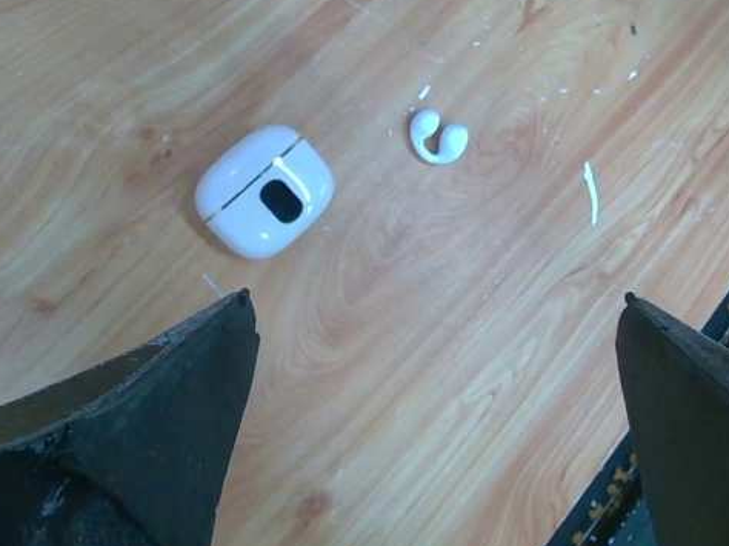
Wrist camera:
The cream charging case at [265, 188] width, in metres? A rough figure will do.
It's about 0.05 metres across.
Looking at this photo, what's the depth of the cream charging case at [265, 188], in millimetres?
Depth: 268 millimetres.
